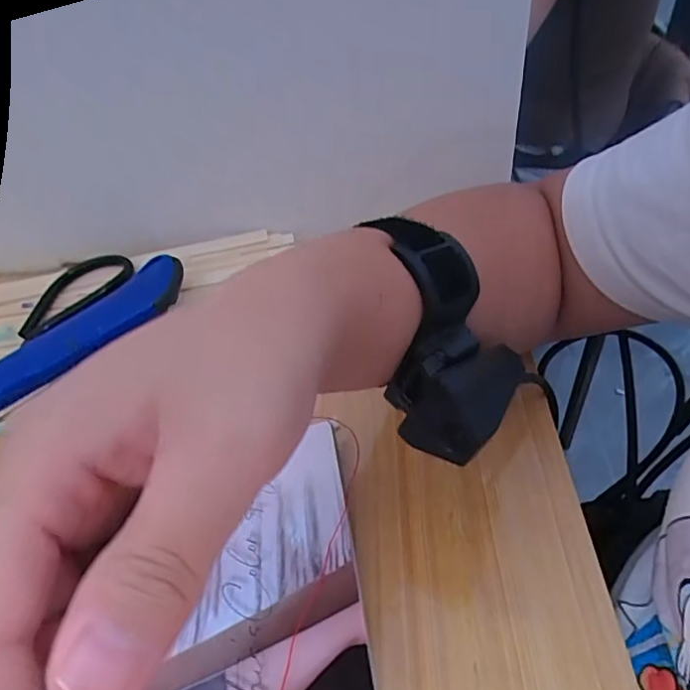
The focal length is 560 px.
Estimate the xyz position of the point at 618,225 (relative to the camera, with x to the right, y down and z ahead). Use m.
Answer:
(0.125, -0.054, 0.255)

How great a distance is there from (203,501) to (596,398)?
110.9 centimetres

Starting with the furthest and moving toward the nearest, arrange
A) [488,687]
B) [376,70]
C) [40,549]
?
[376,70] → [488,687] → [40,549]

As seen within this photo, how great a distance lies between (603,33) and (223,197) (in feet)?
1.41

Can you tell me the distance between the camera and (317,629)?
0.24 m

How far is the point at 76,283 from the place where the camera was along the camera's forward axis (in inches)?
15.92

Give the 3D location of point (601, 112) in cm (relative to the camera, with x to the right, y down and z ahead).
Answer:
(35.9, -32.5, 78.1)

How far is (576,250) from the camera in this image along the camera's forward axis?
273 millimetres

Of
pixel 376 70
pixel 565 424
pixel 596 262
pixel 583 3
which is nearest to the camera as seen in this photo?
pixel 596 262

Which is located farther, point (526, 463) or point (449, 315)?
point (526, 463)

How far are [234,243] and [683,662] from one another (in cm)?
35.0

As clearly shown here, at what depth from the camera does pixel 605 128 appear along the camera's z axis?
832mm

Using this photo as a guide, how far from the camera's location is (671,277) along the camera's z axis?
0.815 feet

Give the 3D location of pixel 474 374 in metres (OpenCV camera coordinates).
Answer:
(0.051, 0.012, 0.222)

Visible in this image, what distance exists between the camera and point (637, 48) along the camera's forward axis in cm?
72.4

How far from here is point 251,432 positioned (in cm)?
12.3

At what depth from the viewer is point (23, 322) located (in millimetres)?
387

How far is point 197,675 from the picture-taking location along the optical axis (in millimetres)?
231

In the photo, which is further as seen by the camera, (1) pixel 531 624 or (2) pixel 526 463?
(2) pixel 526 463

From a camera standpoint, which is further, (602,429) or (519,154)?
(602,429)

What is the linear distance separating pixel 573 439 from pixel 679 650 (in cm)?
98.9

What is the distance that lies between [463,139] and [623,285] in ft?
0.52
